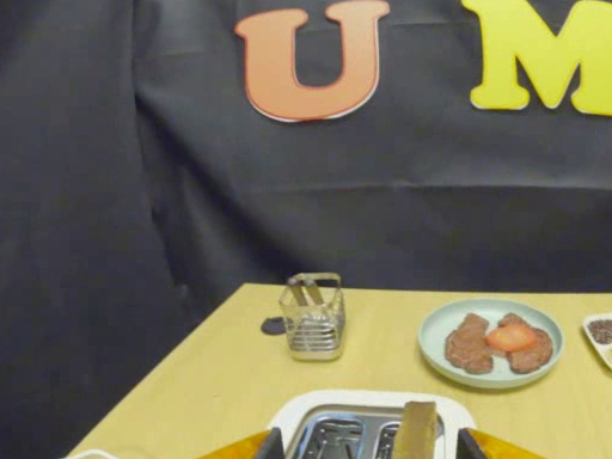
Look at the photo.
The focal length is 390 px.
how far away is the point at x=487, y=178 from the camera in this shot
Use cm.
67.0 cm
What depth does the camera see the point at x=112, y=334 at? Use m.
0.704 m
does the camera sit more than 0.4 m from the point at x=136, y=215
yes
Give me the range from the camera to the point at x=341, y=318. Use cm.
53.4 cm
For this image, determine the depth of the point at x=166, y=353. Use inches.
32.3 in
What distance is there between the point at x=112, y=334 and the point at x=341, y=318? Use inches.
19.8 in
